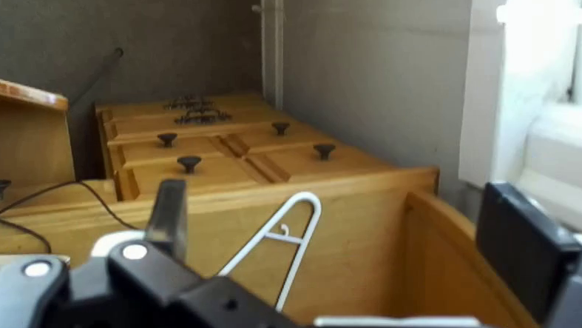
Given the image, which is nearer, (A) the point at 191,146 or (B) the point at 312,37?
(A) the point at 191,146

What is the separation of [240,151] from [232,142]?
0.05m

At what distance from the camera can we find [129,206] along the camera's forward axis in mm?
538

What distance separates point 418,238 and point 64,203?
15.74 inches

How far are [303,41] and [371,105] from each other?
292 mm

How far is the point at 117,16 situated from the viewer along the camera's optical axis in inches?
46.10

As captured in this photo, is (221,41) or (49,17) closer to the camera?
(49,17)

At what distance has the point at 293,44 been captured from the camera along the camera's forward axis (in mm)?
1174

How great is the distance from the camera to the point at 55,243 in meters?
0.52

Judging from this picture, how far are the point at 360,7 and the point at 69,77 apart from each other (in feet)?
2.18

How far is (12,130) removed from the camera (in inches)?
26.94

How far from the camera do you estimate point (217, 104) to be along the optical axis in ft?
3.96

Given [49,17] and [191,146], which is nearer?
[191,146]

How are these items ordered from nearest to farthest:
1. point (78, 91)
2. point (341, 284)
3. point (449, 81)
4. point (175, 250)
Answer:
point (175, 250) → point (341, 284) → point (449, 81) → point (78, 91)

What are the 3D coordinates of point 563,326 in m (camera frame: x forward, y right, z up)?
(0.094, 0.043, -0.026)

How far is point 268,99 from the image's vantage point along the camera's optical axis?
129.4cm

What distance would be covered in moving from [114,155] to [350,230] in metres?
0.38

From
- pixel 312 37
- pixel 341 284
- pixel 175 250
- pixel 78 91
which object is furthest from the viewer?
pixel 78 91

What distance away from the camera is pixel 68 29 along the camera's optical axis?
44.81 inches

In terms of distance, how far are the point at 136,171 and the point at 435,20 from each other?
0.45 meters

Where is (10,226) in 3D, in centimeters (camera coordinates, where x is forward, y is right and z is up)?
(49.9, -27.0, -6.0)

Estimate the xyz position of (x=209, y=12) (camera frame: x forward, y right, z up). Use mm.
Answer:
(1246, -191, 354)

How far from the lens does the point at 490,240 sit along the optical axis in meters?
0.16
